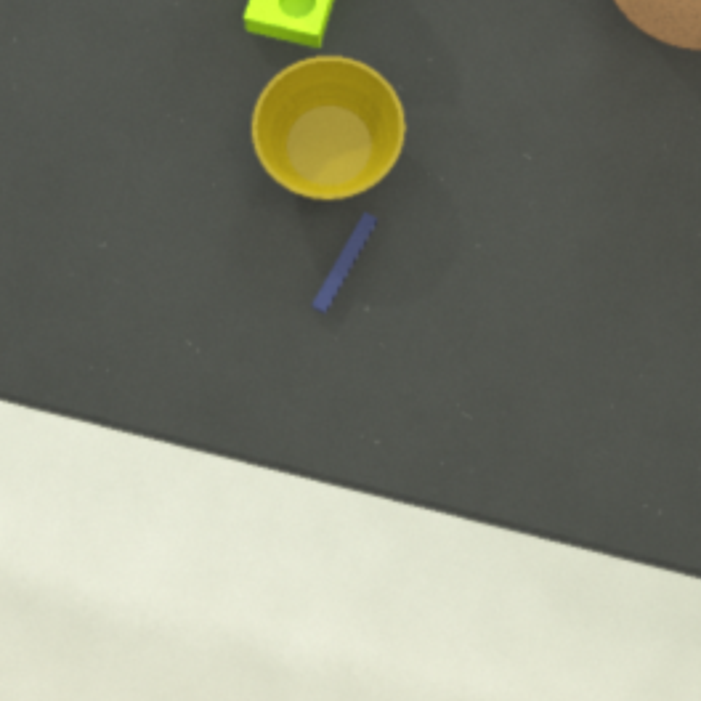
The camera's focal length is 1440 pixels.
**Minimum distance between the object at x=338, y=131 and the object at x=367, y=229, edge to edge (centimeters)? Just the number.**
1.7

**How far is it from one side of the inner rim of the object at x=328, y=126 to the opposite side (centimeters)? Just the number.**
8.8

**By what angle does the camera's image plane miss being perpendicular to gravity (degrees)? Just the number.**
12

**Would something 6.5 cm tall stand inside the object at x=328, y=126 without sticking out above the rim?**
no

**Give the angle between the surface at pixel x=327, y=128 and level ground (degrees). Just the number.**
0

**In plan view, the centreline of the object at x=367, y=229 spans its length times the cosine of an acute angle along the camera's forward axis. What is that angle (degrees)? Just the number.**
29

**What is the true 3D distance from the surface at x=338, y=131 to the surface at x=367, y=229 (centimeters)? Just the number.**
6.9

